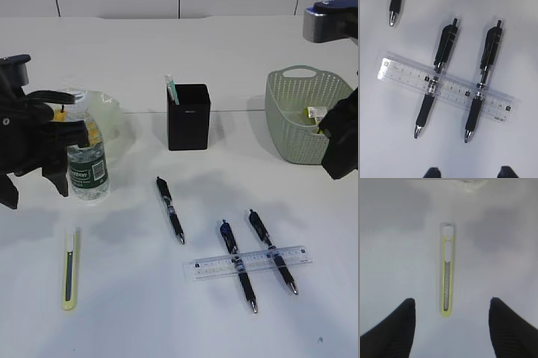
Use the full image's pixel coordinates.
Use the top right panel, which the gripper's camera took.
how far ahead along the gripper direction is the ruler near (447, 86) approx. 20.1 centimeters
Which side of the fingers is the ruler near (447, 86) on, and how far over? left by 2.0 centimeters
